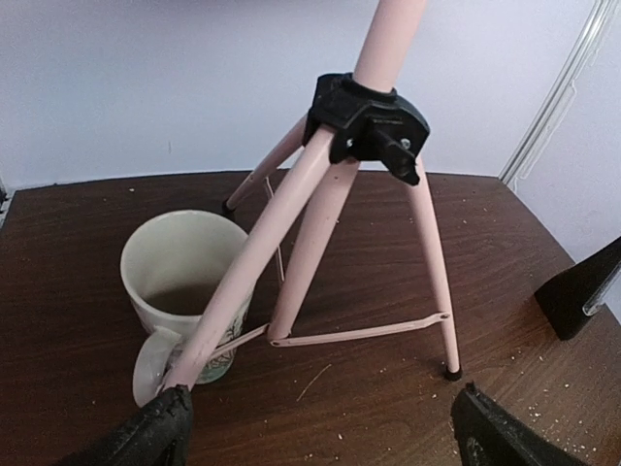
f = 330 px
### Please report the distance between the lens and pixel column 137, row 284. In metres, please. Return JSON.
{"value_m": 0.200}

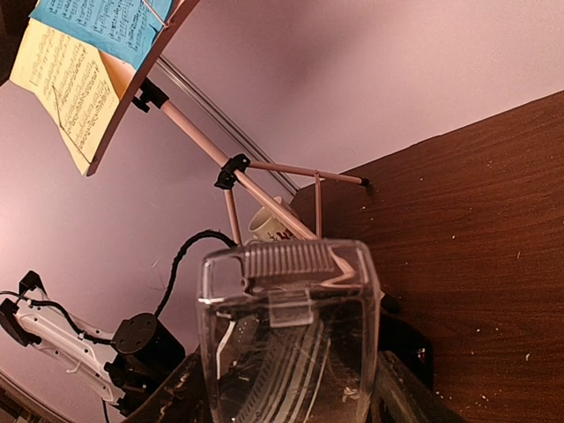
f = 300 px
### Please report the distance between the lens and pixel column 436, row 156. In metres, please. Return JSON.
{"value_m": 0.535}

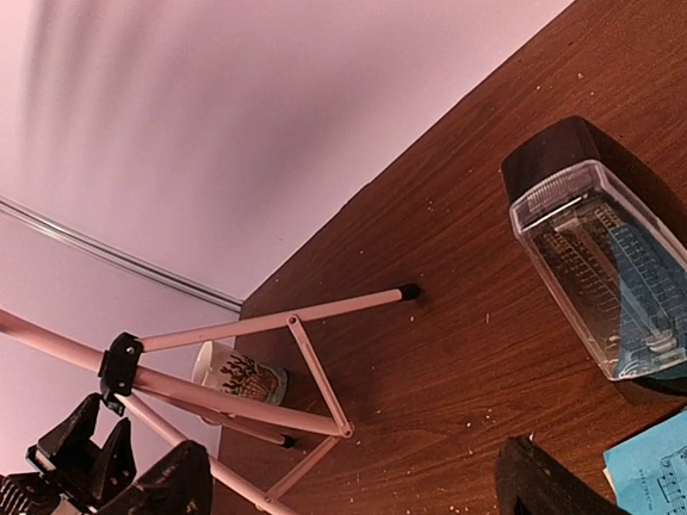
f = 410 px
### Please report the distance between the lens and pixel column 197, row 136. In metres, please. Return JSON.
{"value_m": 0.628}

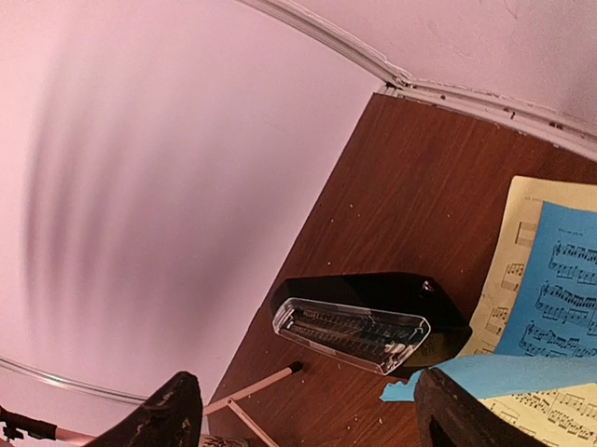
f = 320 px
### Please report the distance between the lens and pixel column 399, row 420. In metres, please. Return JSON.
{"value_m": 0.323}

